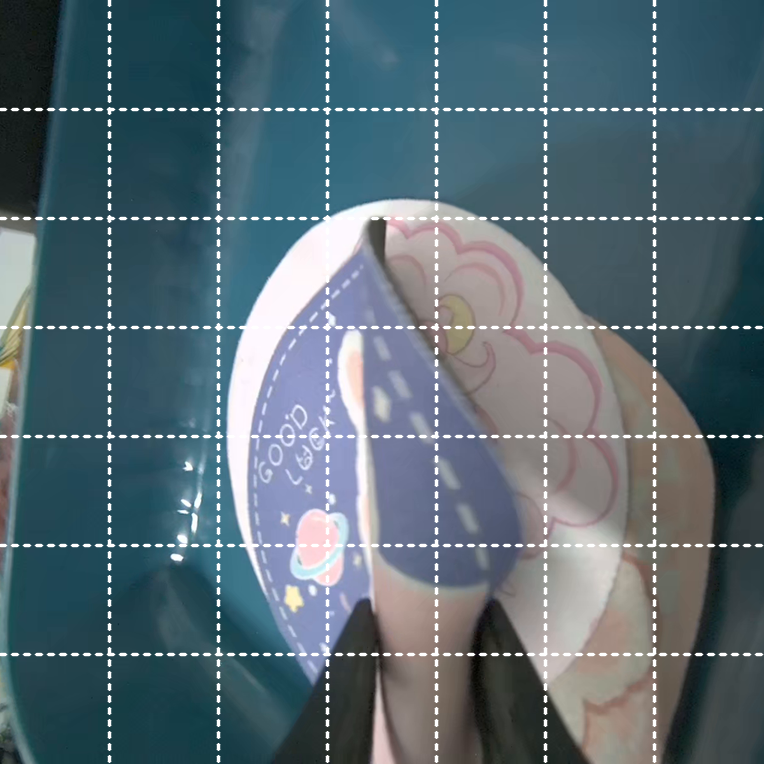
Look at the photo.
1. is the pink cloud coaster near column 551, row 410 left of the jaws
no
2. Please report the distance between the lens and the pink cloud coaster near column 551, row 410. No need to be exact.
128 millimeters
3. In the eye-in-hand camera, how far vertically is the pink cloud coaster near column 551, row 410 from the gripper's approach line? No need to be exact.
up: 22 millimeters
